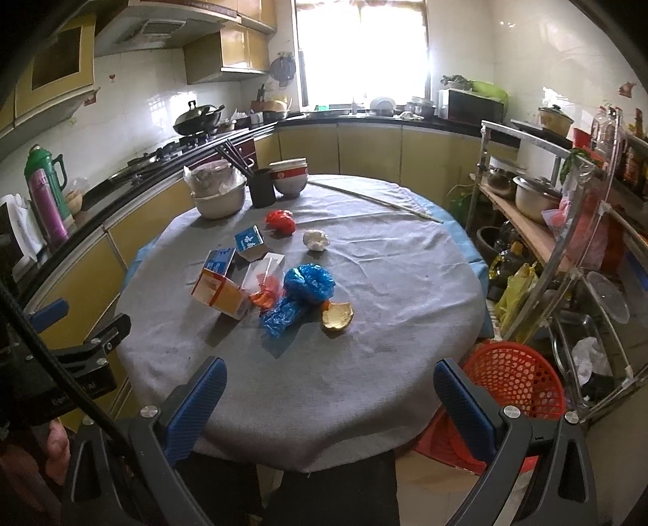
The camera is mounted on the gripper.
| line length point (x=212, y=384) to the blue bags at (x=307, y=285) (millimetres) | 258 |
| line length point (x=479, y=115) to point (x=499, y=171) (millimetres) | 923 |
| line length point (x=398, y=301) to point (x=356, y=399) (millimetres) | 176 |
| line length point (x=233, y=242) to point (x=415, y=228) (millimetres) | 433 |
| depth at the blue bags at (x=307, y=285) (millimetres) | 350 |
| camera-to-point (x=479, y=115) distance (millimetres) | 1208 |
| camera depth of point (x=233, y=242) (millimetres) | 558 |
